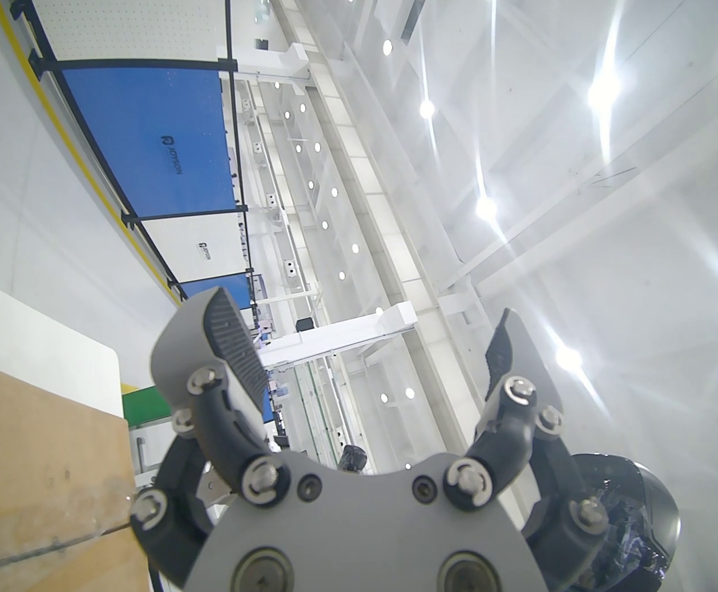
Pick the farther one: the spot at pixel (360, 361) or the spot at pixel (106, 185).
spot at pixel (360, 361)
Pick the farther one: the spot at pixel (631, 256) or the spot at pixel (571, 268).
spot at pixel (571, 268)
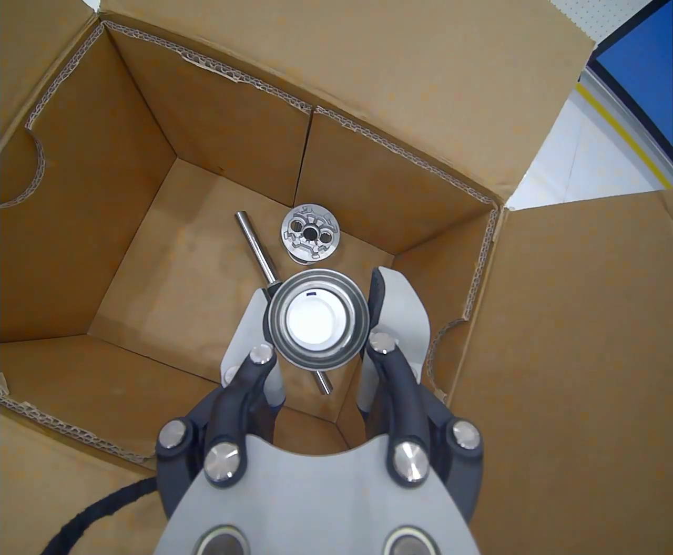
Pick the farther one: the spot at pixel (155, 176) or the can at (317, 336).
spot at pixel (155, 176)
Pick the farther one: the spot at pixel (506, 465) or the spot at pixel (352, 49).
spot at pixel (352, 49)
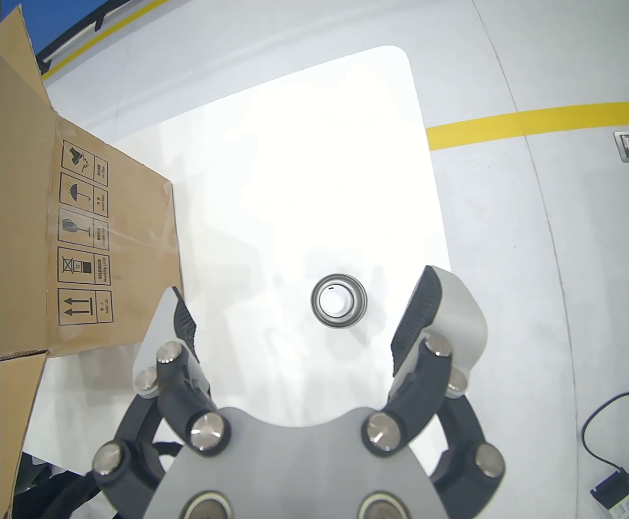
Pick the farther one: the spot at pixel (139, 285) or the small metal can at (337, 301).
spot at pixel (139, 285)
Pick the farther one: the spot at pixel (451, 41) or the spot at pixel (106, 280).
spot at pixel (451, 41)
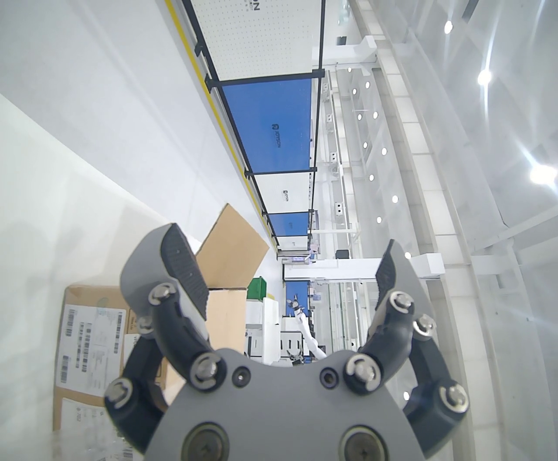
Pick the farther one: the spot at pixel (284, 27) or the printed label at (87, 340).
spot at pixel (284, 27)
Pick the farther one: the spot at pixel (358, 171) or the spot at pixel (287, 54).
spot at pixel (358, 171)
